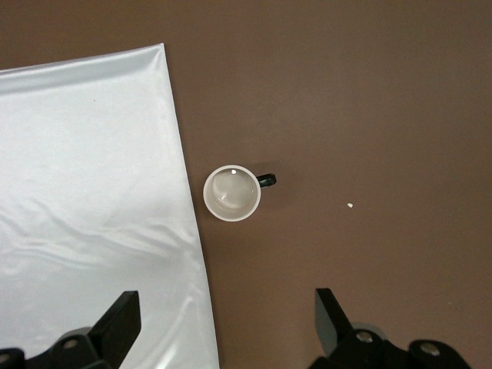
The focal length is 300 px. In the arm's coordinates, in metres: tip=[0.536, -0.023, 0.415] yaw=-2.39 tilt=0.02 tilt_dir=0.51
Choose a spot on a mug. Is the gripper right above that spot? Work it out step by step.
Mug: pixel (231, 188)
Going straight down, the gripper lands at: (244, 192)
Error right in the picture ≈ -0.026 m
Error up in the picture ≈ 0.009 m
Picture right, in the arm's axes = (cos(yaw), sin(yaw)) = (cos(-2.39), sin(-2.39)) = (-0.731, -0.683)
Picture up, in the arm's axes = (-sin(yaw), cos(yaw)) = (0.683, -0.731)
Move = error right * picture right + error up * picture up = -0.026 * (-0.731, -0.683) + 0.009 * (0.683, -0.731) = (0.025, 0.011) m
New position = tip + move = (0.536, -0.023) + (0.025, 0.011) = (0.561, -0.012) m
Distance to move = sqrt(0.025^2 + 0.011^2) = 0.027 m
Lined up (within 0.02 m)? 0.027 >= 0.02, so no
